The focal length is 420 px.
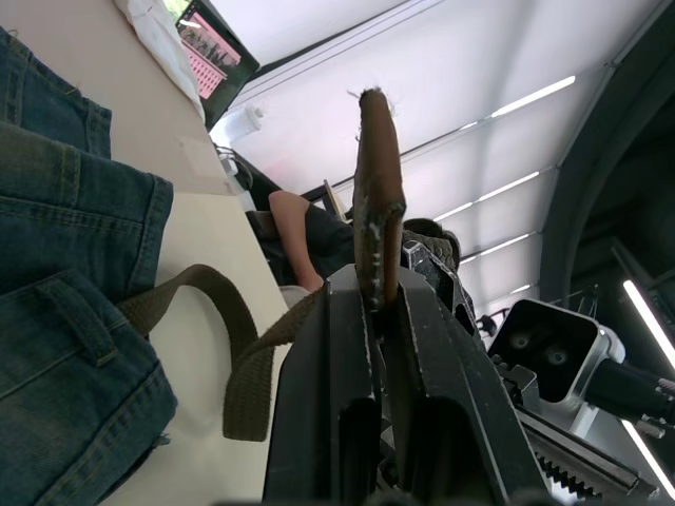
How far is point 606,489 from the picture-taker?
13.0 centimetres

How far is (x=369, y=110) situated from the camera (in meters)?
0.074

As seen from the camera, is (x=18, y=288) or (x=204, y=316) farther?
(x=204, y=316)

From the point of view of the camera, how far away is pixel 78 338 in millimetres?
198

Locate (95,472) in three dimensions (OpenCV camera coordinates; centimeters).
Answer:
(-10.9, 10.1, 18.5)

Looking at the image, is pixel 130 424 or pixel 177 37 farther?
pixel 177 37

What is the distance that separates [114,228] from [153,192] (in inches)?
1.32

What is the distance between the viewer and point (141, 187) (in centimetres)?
25.2

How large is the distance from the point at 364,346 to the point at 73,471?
0.585 ft

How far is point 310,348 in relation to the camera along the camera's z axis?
0.069 metres

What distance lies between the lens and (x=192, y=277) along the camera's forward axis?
0.327 meters

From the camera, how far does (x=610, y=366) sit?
0.177 metres

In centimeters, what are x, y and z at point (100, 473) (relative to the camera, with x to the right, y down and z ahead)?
(-10.8, 10.3, 18.8)

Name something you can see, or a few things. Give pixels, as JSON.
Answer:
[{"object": "person", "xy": [307, 233]}]

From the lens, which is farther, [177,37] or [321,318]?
[177,37]

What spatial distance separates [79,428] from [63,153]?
131mm

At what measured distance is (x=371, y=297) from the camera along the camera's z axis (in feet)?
0.255

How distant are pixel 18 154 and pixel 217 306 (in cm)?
22.6
